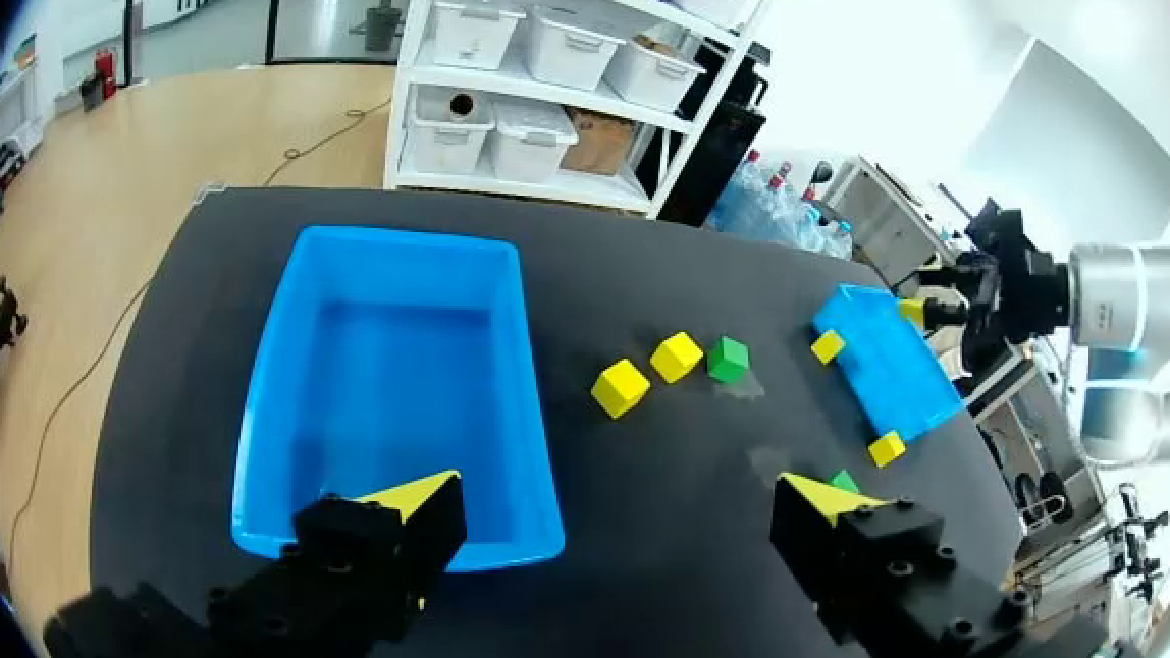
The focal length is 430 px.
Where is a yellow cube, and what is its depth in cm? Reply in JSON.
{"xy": [622, 386], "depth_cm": 32.9}
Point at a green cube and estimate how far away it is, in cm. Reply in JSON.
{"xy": [726, 363], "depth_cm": 38.8}
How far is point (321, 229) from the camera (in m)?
0.254
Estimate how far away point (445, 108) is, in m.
1.247
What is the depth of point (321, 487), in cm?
20.8
